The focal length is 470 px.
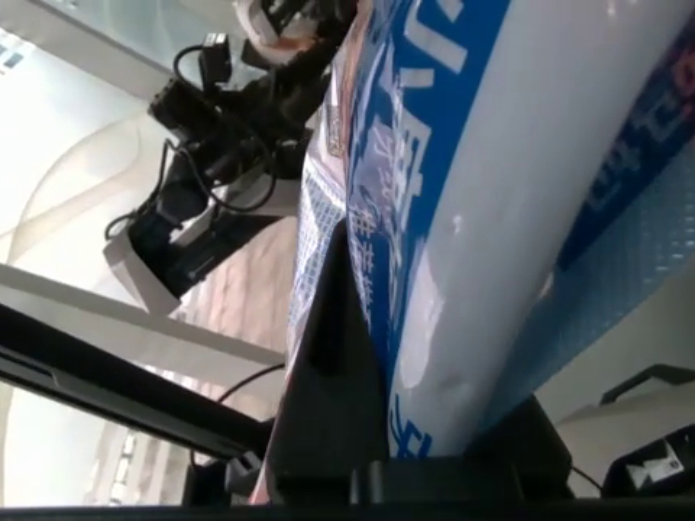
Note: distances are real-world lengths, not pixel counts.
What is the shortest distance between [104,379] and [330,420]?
1.024 feet

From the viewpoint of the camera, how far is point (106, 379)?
32.8cm

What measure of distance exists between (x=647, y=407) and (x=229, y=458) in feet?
3.038

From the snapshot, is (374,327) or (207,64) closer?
(374,327)

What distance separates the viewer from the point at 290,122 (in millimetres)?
564

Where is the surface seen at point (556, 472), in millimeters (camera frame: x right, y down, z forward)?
(29, 30, 66)

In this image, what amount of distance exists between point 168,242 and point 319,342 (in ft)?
2.133

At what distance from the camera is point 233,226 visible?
0.654 m

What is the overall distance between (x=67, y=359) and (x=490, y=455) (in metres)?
0.328

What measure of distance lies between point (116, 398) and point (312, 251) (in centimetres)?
27.9

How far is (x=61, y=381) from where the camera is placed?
0.315 meters

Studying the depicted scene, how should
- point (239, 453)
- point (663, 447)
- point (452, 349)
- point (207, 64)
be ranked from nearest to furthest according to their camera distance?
point (452, 349) → point (239, 453) → point (207, 64) → point (663, 447)

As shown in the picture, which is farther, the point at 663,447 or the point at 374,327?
the point at 663,447

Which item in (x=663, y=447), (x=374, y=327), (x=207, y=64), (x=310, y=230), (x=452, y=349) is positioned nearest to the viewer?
(x=452, y=349)

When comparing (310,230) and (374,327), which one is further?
(310,230)

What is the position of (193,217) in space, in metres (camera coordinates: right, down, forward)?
(-0.208, -0.058, 0.637)

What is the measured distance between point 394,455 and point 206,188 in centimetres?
58.6

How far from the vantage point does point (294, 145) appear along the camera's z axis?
575 mm

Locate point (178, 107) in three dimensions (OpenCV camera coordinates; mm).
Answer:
(-197, -179, 549)

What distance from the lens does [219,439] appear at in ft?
1.262

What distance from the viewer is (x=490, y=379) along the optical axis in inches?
2.40

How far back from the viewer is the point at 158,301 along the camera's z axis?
697 millimetres

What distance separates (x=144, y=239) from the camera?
2.185ft
